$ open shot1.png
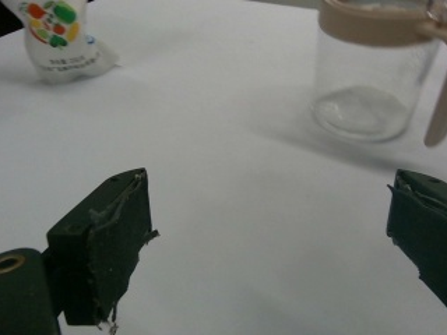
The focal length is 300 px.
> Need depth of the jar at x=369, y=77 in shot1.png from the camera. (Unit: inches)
I'd estimate 7.9 inches.
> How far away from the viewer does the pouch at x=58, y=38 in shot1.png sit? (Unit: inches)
It's about 11.8 inches away.
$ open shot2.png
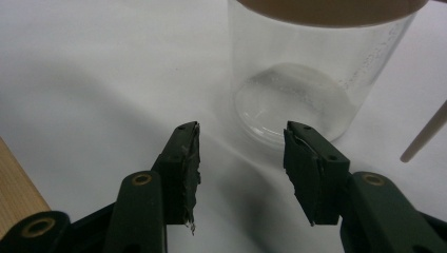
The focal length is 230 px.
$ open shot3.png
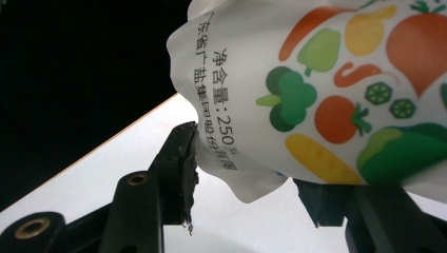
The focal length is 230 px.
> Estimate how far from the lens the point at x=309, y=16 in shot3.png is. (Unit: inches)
Around 2.4 inches.
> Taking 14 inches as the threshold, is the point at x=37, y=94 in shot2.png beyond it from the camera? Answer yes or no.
no
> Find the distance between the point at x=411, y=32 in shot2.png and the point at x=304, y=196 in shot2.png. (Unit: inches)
About 8.5 inches apart.
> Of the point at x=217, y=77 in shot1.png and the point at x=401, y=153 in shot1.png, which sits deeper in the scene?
I'd go with the point at x=217, y=77 in shot1.png.
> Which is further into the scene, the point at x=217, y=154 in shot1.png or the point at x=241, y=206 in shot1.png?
It would be the point at x=217, y=154 in shot1.png.
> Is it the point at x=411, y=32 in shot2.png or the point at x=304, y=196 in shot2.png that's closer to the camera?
The point at x=304, y=196 in shot2.png is in front.
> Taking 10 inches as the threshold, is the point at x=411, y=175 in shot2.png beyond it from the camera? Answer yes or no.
no
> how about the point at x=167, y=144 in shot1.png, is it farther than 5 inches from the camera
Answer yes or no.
yes
